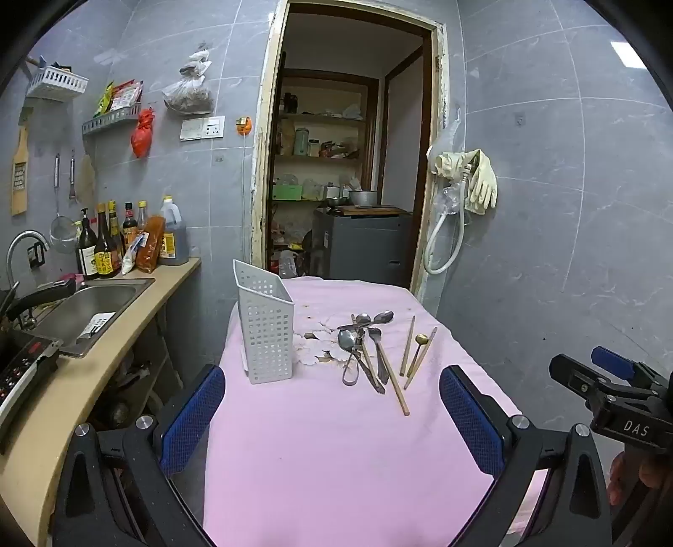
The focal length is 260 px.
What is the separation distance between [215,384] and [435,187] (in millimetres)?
1111

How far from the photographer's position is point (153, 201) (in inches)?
30.76

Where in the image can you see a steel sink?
(88,311)

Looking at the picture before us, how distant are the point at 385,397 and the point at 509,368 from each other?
0.64 metres

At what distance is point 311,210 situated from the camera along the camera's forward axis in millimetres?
2221

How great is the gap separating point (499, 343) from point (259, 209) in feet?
3.32

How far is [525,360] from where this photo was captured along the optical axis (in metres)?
0.65

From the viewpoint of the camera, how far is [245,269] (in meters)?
0.41

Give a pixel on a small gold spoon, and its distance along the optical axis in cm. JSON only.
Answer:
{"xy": [421, 339], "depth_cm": 52.7}

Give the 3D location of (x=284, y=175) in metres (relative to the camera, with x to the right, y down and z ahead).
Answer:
(-0.411, -1.023, 2.053)

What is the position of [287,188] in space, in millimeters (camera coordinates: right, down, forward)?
(-360, -842, 1935)

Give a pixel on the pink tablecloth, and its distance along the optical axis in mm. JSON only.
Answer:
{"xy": [336, 441], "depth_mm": 296}

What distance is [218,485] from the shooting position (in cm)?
21.0

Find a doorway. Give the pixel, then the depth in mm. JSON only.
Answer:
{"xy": [345, 168], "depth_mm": 2141}

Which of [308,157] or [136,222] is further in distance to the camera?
[308,157]

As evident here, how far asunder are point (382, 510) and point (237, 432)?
206mm

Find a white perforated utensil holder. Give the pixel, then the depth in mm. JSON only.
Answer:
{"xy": [266, 327], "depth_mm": 346}

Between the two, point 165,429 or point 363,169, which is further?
point 363,169

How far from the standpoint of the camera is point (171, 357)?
1.05 meters

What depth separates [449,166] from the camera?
82.1 cm

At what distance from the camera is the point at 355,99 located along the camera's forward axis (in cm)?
187.2

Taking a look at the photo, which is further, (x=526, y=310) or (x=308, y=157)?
(x=308, y=157)

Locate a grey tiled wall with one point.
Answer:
(567, 210)
